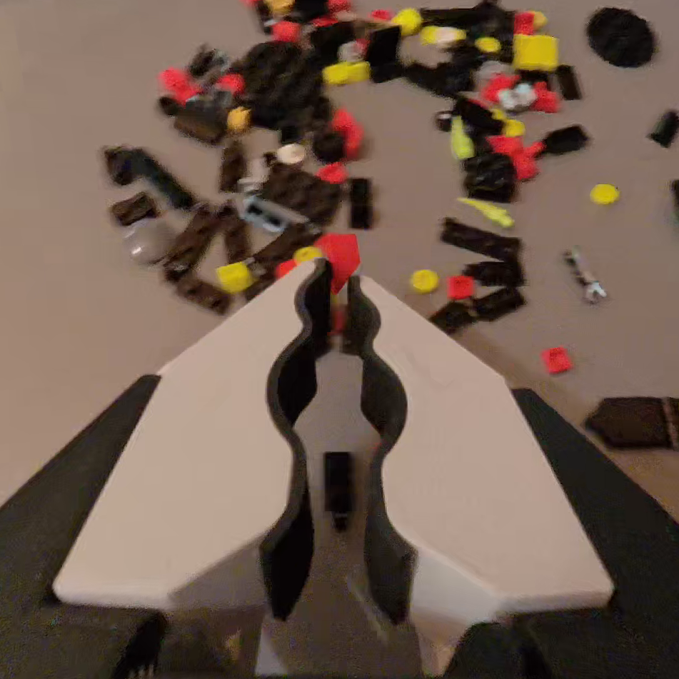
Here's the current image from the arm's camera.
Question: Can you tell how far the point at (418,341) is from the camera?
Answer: Estimated at 10.6cm.

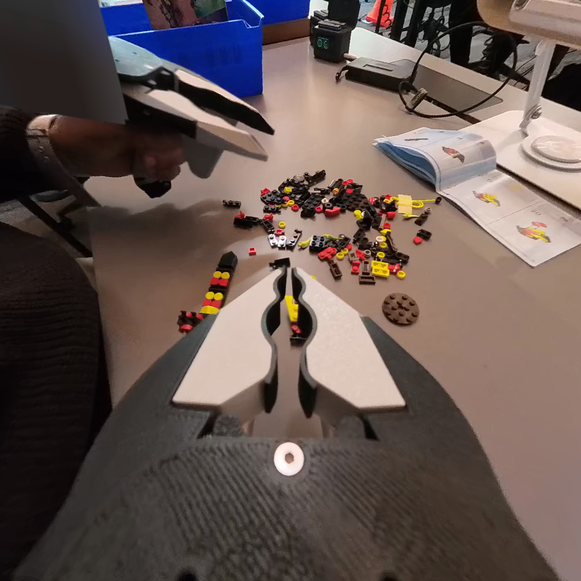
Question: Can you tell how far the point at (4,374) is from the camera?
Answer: Estimated at 14.9cm.

